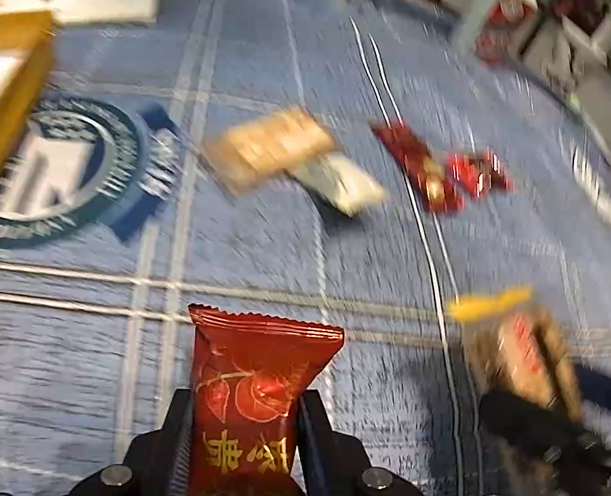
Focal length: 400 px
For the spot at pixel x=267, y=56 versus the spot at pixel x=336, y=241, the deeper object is the spot at pixel x=267, y=56.
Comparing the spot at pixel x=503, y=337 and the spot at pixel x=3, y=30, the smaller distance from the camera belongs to the spot at pixel x=503, y=337.
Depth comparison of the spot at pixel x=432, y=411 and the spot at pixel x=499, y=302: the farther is the spot at pixel x=432, y=411.
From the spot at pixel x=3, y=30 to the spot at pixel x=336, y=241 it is 28 centimeters.
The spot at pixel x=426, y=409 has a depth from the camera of 18 centimeters.
